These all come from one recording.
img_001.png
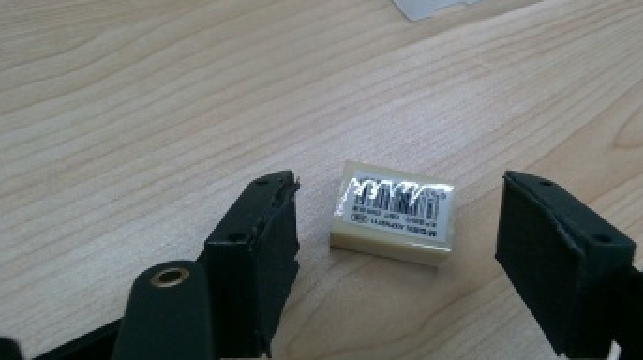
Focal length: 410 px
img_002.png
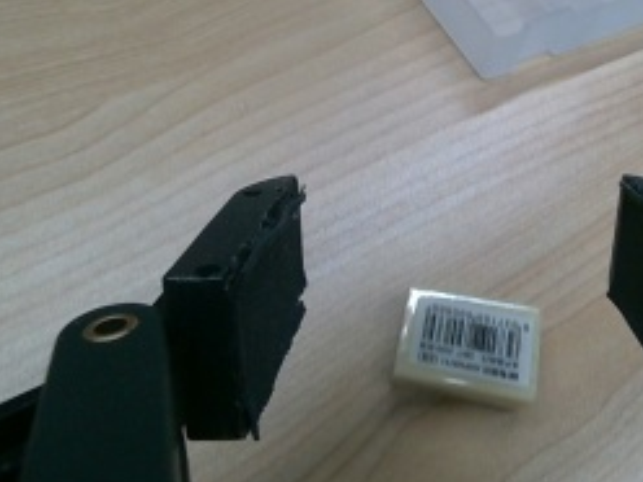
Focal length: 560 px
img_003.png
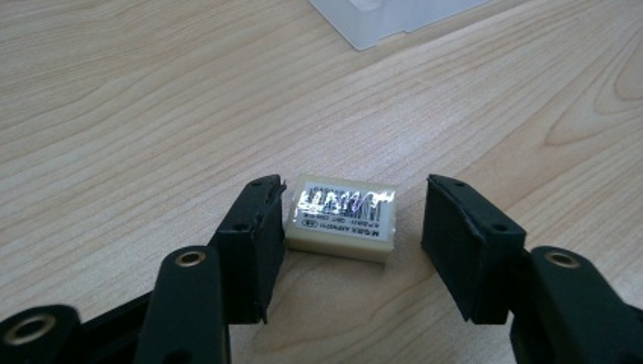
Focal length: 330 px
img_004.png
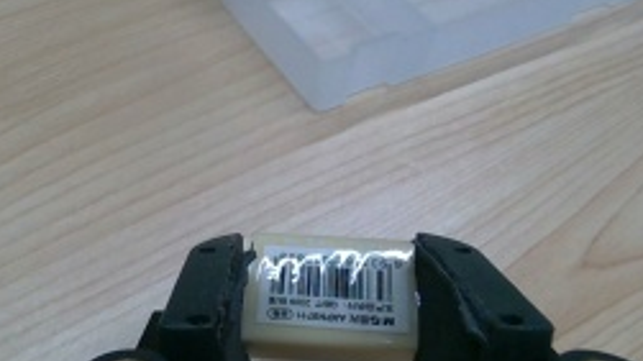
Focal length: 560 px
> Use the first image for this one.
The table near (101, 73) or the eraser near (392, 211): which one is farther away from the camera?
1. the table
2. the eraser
1.
